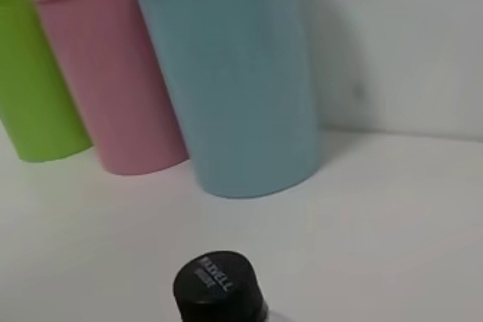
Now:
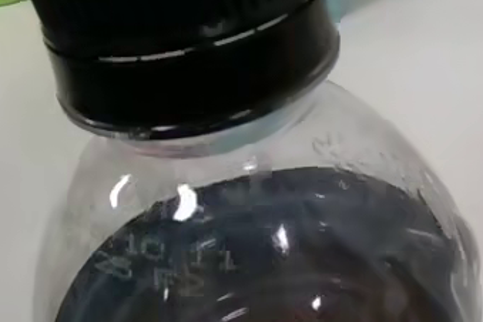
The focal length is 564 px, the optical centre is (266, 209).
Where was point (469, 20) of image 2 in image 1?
[410, 169]
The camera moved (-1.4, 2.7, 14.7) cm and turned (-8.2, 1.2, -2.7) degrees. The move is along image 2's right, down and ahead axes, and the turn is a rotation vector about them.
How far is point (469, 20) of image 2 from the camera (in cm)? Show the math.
Match in image 1: (410, 169)
Lens distortion: small
Without the rotation = (410, 169) rotated by (8.2, -1.2, 2.7) degrees = (404, 94)
Shift in y = 94 - 20 = 74 px
Pixels from centre = 94 - 209 = -115 px
Depth = (focal length * move down - pixels from centre * move ahead) / shift = (564 * 2.7 - (-115) * 14.7) / 74 = (1522.8 - (-1690.5)) / 74 = 3213.3 / 74 = 43.4 cm
